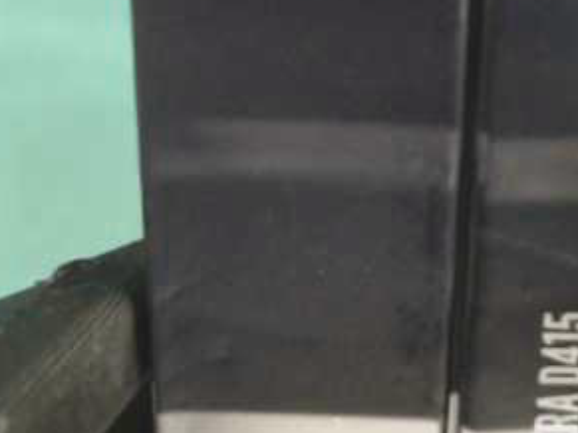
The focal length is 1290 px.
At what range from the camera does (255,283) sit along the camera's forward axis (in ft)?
0.408

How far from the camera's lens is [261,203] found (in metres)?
0.120

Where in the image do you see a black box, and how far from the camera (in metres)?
(402, 114), 0.115 metres

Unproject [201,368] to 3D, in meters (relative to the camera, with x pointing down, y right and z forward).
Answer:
(0.015, -0.009, 0.129)

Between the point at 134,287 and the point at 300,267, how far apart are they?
0.057ft

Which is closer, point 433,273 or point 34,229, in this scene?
point 433,273

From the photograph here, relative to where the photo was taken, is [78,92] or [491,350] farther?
[78,92]

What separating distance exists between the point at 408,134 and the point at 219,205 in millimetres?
19

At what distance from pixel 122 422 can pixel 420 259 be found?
1.39 inches

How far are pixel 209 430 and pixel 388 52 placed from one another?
44 millimetres

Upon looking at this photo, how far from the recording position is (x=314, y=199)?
120 mm

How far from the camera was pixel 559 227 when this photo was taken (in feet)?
0.388

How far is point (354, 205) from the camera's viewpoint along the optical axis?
12.0 centimetres

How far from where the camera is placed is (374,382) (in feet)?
0.420

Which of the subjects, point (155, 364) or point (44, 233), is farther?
point (44, 233)

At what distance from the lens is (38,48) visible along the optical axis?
0.437m

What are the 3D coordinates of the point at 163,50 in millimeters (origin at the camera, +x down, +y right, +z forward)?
(-15, -11, 115)

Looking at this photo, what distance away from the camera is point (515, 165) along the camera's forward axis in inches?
4.57
